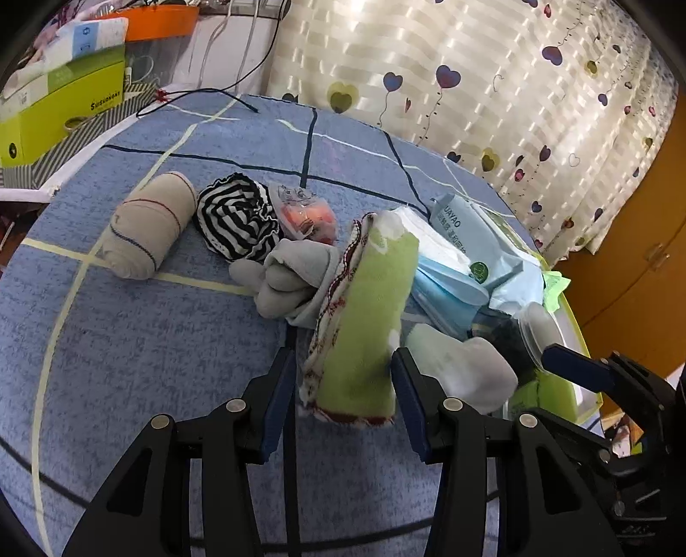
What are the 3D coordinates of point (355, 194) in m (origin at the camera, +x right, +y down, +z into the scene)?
(0.016, -0.105, 0.286)

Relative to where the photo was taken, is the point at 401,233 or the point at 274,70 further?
the point at 274,70

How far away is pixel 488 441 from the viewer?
6.1 centimetres

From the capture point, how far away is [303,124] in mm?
375

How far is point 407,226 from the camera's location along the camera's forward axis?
0.254m

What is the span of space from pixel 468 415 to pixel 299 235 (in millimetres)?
146

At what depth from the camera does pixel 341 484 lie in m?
0.116

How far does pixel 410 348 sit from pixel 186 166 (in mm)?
267

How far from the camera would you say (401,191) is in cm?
34.1

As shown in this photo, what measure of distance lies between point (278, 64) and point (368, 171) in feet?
1.067

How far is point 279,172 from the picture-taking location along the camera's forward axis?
0.858ft

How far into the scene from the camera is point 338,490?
0.113m

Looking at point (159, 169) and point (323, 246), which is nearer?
point (323, 246)

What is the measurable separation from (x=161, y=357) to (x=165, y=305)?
0.034 m

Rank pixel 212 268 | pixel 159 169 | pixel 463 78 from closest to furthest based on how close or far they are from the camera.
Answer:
pixel 212 268
pixel 159 169
pixel 463 78

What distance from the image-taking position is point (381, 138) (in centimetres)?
46.7

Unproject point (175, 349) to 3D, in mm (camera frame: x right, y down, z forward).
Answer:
(-95, 36, 127)
